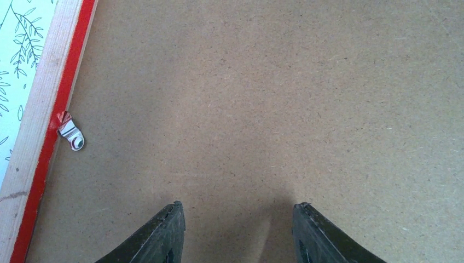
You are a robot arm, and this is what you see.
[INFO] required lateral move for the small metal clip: left
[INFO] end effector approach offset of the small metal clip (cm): 3.6
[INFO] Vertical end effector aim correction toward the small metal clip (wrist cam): up
